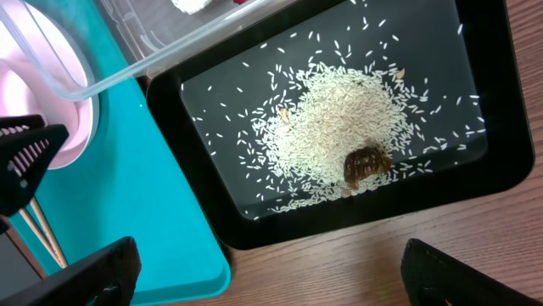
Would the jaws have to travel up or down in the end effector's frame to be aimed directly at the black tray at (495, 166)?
down
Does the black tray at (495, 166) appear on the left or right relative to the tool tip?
right
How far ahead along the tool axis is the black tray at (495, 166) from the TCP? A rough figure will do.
13 centimeters
